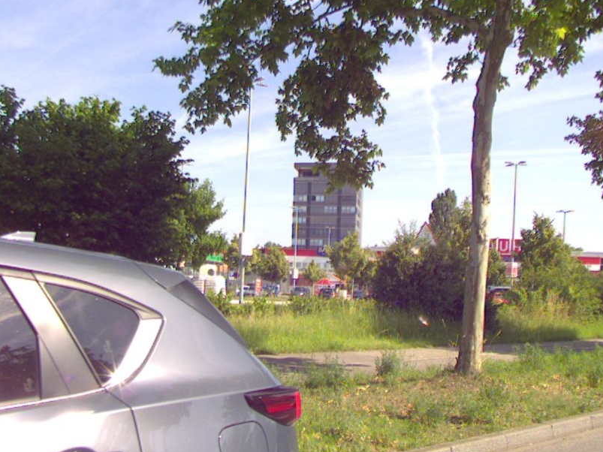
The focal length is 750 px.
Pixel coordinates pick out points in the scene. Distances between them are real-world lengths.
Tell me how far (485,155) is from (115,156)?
24.5 feet

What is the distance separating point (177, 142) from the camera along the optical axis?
1430 cm

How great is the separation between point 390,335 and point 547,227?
26.6 metres

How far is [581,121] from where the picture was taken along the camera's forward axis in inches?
887

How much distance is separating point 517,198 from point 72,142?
183ft

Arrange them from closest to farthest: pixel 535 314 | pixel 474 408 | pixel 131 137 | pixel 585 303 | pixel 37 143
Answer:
pixel 474 408 < pixel 37 143 < pixel 131 137 < pixel 535 314 < pixel 585 303

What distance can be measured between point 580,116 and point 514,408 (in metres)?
15.8

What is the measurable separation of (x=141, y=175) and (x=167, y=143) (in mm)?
2458

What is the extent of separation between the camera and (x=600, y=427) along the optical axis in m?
8.96

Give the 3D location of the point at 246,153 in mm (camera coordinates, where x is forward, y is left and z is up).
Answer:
(42803, 3186, 3936)

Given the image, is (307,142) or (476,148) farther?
(307,142)

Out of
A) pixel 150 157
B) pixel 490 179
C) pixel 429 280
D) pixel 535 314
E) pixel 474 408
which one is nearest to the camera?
pixel 474 408

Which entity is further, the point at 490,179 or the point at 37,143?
the point at 37,143

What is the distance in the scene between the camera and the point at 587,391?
10795mm

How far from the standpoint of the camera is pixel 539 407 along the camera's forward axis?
9.14 metres

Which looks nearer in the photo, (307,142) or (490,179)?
(490,179)

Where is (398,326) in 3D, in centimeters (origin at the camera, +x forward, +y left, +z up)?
(2177, -278, -281)

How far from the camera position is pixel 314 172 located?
14.5 m

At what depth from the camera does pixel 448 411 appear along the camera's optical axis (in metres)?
8.68

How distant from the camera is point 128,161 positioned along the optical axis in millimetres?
14045

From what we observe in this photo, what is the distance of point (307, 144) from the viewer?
13.9 m

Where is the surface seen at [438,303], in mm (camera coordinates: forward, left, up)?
(23895, -4282, -2394)

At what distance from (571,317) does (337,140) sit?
683 inches
